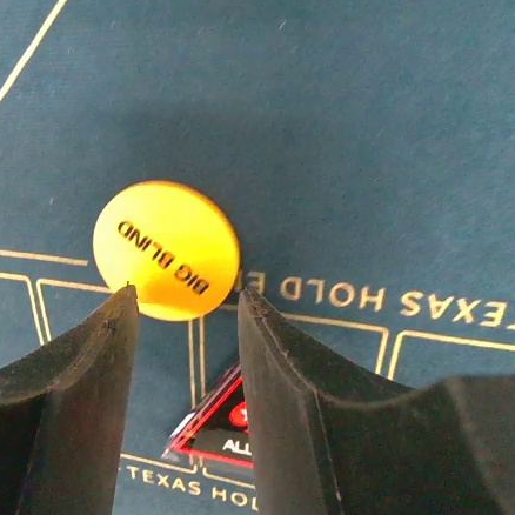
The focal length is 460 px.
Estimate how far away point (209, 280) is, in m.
0.146
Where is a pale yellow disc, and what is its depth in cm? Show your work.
Position in the image: (165, 241)
Endpoints: (107, 205), (227, 294)
Size in pixels = √((227 − 107)² + (294 − 205)²) = 149 px
Actual size ≈ 4.7 cm
Distance from the camera = focal length × actual size / size in pixels = 460 × 4.7 / 149 = 14.5 cm
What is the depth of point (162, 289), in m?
0.152
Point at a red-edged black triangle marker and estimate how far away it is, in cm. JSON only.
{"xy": [212, 433], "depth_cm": 17.3}
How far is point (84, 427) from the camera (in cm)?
7.9
